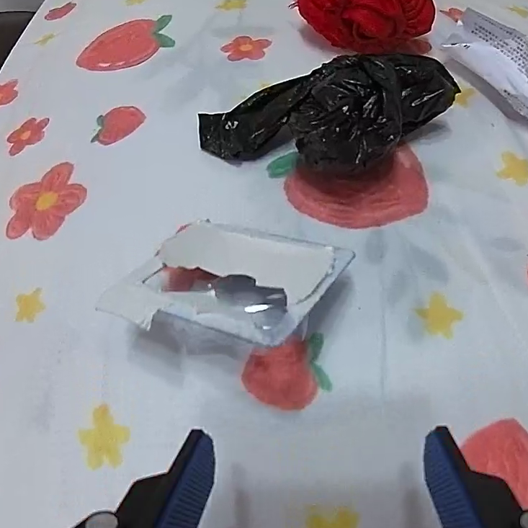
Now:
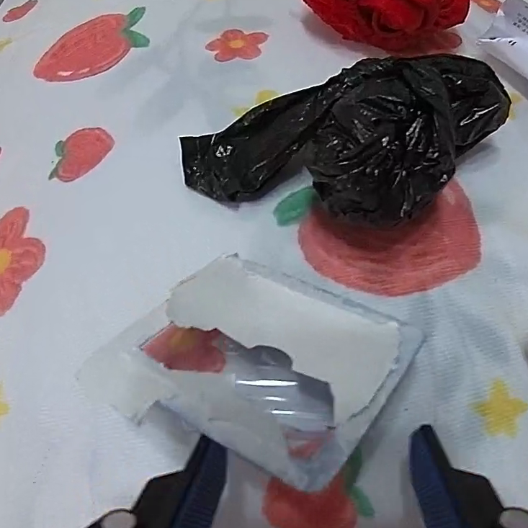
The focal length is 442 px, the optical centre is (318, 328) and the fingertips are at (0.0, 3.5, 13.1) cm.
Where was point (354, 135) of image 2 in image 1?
[325, 107]
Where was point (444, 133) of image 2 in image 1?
[390, 105]
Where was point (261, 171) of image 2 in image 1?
[259, 137]
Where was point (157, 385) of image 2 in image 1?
[158, 301]
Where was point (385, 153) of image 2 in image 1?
[345, 117]
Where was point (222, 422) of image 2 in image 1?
[206, 314]
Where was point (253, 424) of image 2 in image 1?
[228, 313]
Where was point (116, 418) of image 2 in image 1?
[127, 324]
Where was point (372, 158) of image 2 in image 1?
[335, 120]
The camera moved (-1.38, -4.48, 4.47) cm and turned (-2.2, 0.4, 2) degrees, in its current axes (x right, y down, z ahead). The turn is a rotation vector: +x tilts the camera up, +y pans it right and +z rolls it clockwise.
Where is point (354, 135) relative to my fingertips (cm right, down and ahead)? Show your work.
In image 1: (325, 107)
Lens distortion: too large to triangulate
Depth ≈ 13.5 cm
Right of the camera ≈ 1.2 cm
Down from the camera ≈ -6.3 cm
From the fingertips = (right, down, depth) − fingertips = (1.2, -6.3, 13.5) − (0.0, 3.5, 13.1) = (1.2, -9.8, 0.4) cm
Between the fingers? no
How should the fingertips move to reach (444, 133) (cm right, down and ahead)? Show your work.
In image 1: (390, 105)
Lens distortion: large, but it mostly cancels out here
Without the rotation = (390, 105) rotated by (2.2, -0.4, -2) degrees = (380, 81)
Disparity in x = 380 − 444 = -64 px
Pixels from centre = 380 − 318 = 62 px
Depth = (focal length × move right − pixels from centre × move ahead) / disparity = (442 × (-1.38) − 62 × 4.47) / (-64) = (-609.96 − 277.14) / (-64) = -887.1 / (-64) = 13.9 cm
Right of the camera ≈ 4.4 cm
Down from the camera ≈ -6.8 cm
From the fingertips = (right, down, depth) − fingertips = (4.4, -6.8, 13.9) − (0.0, 3.5, 13.1) = (4.4, -10.3, 0.8) cm
Between the fingers? no
